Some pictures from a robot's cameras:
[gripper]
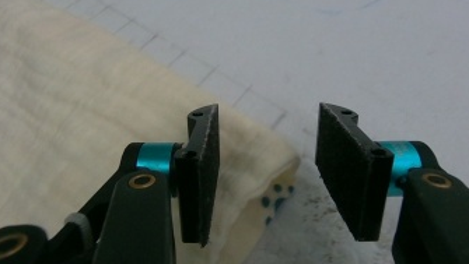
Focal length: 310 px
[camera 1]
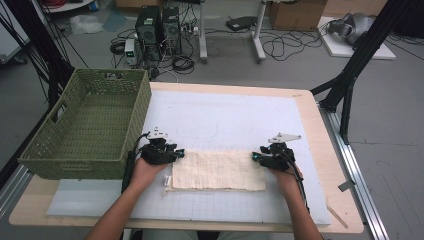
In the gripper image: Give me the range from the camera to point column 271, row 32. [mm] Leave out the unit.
149
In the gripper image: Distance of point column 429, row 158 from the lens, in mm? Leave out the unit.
73
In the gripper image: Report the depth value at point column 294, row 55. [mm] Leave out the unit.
142
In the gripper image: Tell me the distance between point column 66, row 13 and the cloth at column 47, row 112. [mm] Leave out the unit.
73
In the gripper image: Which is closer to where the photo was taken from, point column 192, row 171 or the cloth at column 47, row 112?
point column 192, row 171
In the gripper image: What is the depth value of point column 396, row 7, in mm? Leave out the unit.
152
